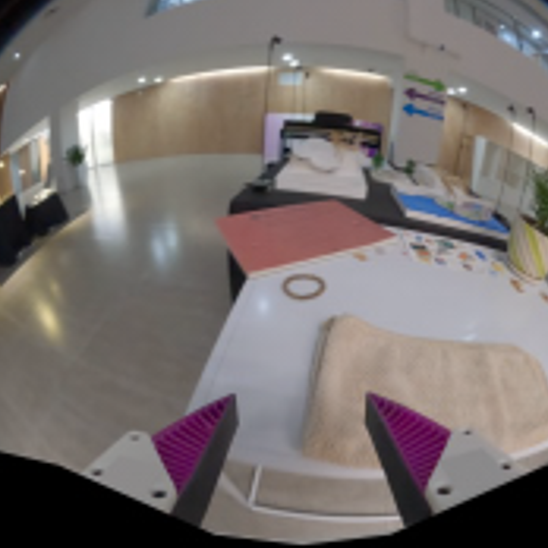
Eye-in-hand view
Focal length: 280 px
**What's the depth of the point at (x=152, y=190) in this frame? Reply in plain English.**
Its depth is about 369.2 cm.

**What is the depth value of the point at (x=530, y=376)? Reply in plain English.**
Depth: 25.0 cm.

**distance from camera to the point at (x=159, y=168)? Reply in plain English.**
494.9 cm.

**Tell which is farther away: the point at (x=130, y=392) or the point at (x=499, y=140). Reply in plain English.**
The point at (x=499, y=140) lies farther out.

**what depth is the point at (x=496, y=388) at
Reply in plain English.**
Maybe 24.9 cm.

**Work out how far the point at (x=341, y=184) is from the camera's viewpoint. Reply in plain English.**
Roughly 96.4 cm from the viewpoint.

**Taking depth into account, what's the distance between the point at (x=130, y=392) and the point at (x=496, y=388)? Reply in plain English.**
It's about 137.7 cm.

